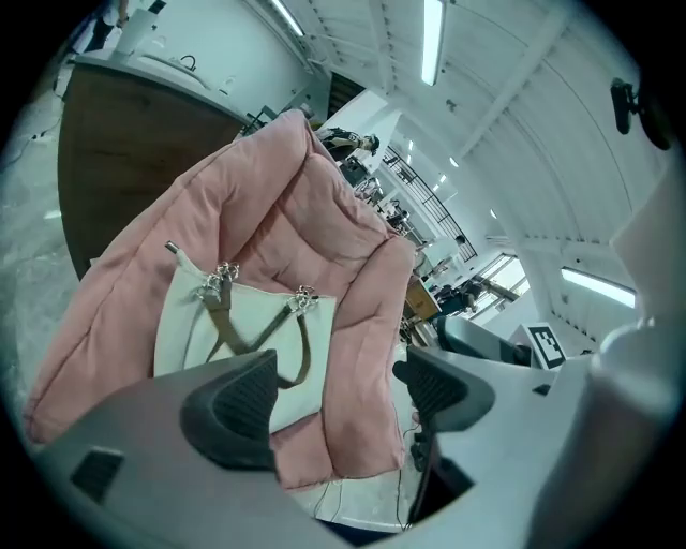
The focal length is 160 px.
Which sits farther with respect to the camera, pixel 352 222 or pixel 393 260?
pixel 393 260

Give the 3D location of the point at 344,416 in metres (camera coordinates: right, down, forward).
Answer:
(0.003, 0.332, 0.303)

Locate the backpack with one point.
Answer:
(241, 323)

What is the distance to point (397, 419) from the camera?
293 mm

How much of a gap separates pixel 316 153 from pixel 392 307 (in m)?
0.509

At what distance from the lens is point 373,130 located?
7.853ft

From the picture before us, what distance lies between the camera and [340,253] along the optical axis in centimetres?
50.0

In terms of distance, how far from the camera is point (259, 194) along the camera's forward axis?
30.4cm

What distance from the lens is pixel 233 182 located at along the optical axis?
23.7 centimetres

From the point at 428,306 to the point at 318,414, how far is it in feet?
8.660

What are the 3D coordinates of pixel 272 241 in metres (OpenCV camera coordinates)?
(-0.179, -0.081, 0.389)

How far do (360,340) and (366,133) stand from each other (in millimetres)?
3396

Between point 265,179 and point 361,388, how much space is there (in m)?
0.524

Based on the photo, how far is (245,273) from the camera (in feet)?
1.180

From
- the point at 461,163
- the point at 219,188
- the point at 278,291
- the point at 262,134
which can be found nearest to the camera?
the point at 219,188

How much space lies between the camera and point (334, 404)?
33.2 centimetres

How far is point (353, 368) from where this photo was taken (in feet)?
1.267

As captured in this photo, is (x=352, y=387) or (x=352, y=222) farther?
(x=352, y=222)
